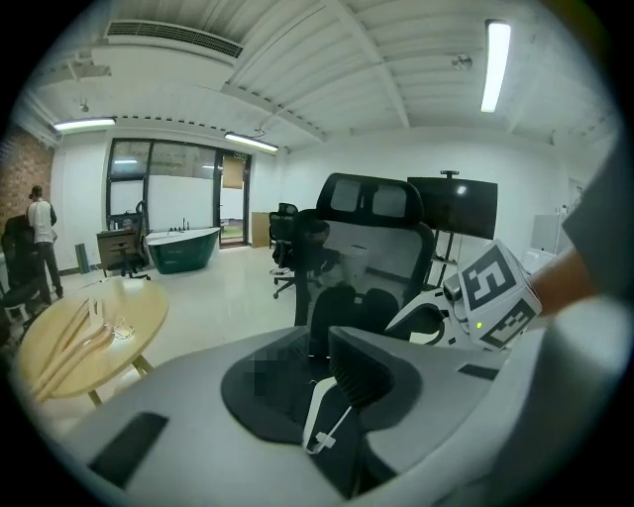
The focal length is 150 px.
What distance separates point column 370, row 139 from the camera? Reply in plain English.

Close to 3.65 m.

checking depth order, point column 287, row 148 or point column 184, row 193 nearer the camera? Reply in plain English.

Point column 184, row 193, I think.

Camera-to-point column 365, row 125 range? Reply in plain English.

Estimated at 3.59 m.

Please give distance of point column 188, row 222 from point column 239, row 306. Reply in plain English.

Looks like 4.42 m.

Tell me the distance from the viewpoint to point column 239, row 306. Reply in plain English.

Roughly 2.10 m from the viewpoint.

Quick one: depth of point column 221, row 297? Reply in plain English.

Estimated at 2.24 m.

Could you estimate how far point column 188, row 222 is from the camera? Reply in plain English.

I'd say 4.28 m.

